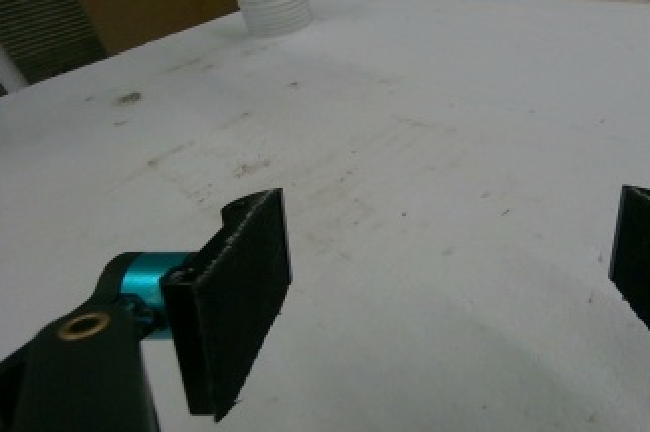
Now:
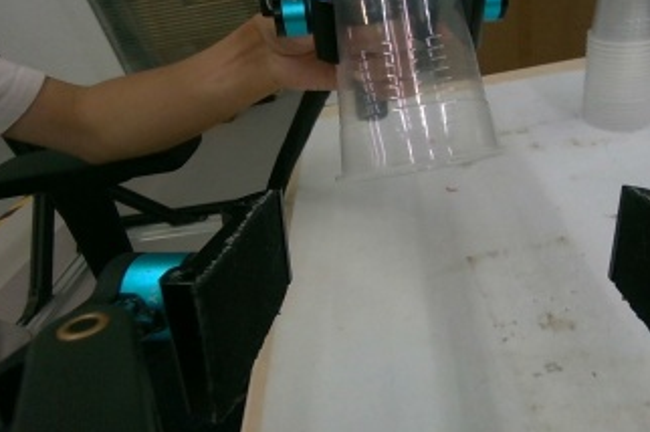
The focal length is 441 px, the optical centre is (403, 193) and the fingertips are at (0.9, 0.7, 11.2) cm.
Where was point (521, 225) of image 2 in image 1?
[204, 119]
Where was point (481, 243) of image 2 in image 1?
[162, 147]
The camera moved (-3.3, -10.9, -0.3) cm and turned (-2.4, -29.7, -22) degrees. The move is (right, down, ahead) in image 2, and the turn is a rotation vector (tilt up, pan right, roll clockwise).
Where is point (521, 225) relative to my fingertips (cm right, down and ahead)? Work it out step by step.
Match in image 1: (204, 119)
Lens distortion: small
Corrected for the turn = (204, 119) rotated by (2.4, 29.7, 22) degrees = (481, 83)
Parallax in y = 83 - 225 = -142 px
Pixels from centre = 83 - 193 = -110 px
Depth = (focal length × move down - pixels from centre × move ahead) / parallax = (441 × (-10.9) - (-110) × (-0.3)) / (-142) = (-4806.9 - 33) / (-142) = -4839.9 / (-142) = 34.1 cm
Right of the camera = (x - centre x) × depth / focal length = (521 - 403) × 34.1 / 441 = 9.1 cm
Down from the camera = (y - centre y) × depth / focal length = (225 - 193) × 34.1 / 441 = 2.5 cm
From the fingertips = (right, down, depth) - fingertips = (9.1, 2.5, 34.1) - (0.9, 0.7, 11.2) = (8.2, 1.8, 22.9) cm
Between the fingers? no
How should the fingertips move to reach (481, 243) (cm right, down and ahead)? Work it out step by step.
Match in image 1: (162, 147)
Lens distortion: small
Corrected for the turn = (162, 147) rotated by (2.4, 29.7, 22) degrees = (439, 98)
Parallax in y = 98 - 243 = -145 px
Pixels from centre = 98 - 193 = -95 px
Depth = (focal length × move down - pixels from centre × move ahead) / parallax = (441 × (-10.9) - (-95) × (-0.3)) / (-145) = (-4806.9 - 28.5) / (-145) = -4835.4 / (-145) = 33.3 cm
Right of the camera = (x - centre x) × depth / focal length = (481 - 403) × 33.3 / 441 = 5.9 cm
Down from the camera = (y - centre y) × depth / focal length = (243 - 193) × 33.3 / 441 = 3.8 cm
From the fingertips = (right, down, depth) - fingertips = (5.9, 3.8, 33.3) - (0.9, 0.7, 11.2) = (5.0, 3.1, 22.1) cm
Between the fingers? no
